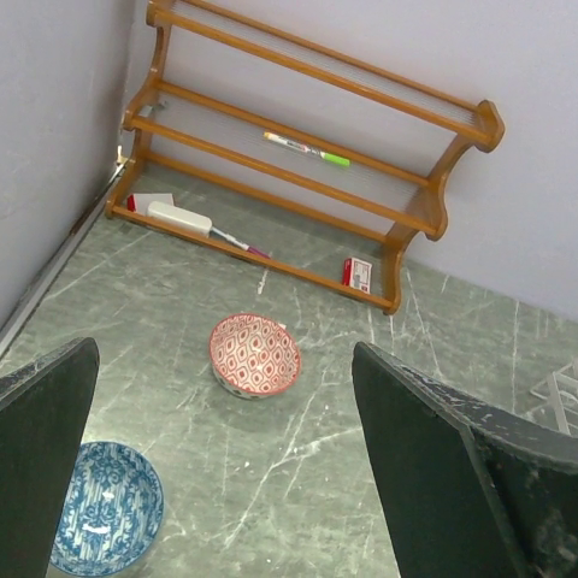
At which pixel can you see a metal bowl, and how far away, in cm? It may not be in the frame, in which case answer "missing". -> missing
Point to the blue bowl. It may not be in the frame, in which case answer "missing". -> (106, 506)
